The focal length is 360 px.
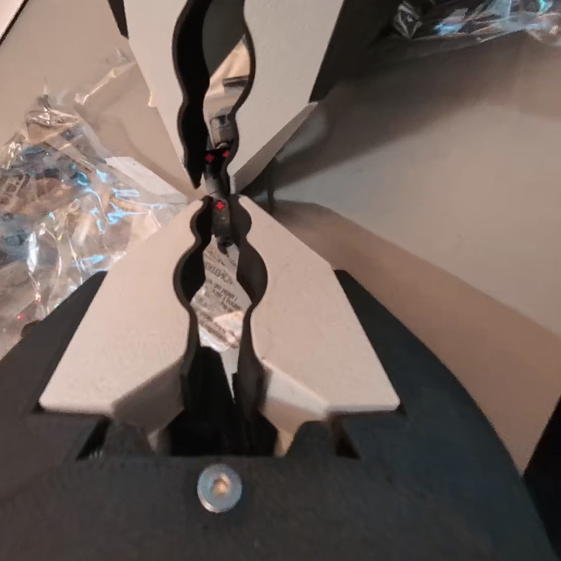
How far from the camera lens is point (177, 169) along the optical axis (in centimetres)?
18.3

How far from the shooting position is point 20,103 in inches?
8.88

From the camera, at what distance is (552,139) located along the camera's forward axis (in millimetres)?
145

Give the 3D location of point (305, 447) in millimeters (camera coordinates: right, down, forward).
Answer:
(3, 25, 62)

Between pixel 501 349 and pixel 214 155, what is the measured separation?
12.8 centimetres

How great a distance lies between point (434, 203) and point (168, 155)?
0.132 m

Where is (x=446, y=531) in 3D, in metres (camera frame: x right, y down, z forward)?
(0.020, 0.030, 0.053)

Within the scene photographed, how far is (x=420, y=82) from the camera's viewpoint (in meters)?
0.159

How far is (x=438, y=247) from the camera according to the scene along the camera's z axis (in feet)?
0.487

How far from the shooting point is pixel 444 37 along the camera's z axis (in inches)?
6.25

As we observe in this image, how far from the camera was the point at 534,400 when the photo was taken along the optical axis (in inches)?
5.36

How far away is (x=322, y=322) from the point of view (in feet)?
0.274

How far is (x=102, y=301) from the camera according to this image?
0.080 m

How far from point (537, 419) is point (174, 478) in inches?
4.96

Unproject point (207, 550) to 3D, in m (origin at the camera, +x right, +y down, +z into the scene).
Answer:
(-0.010, 0.032, 0.047)
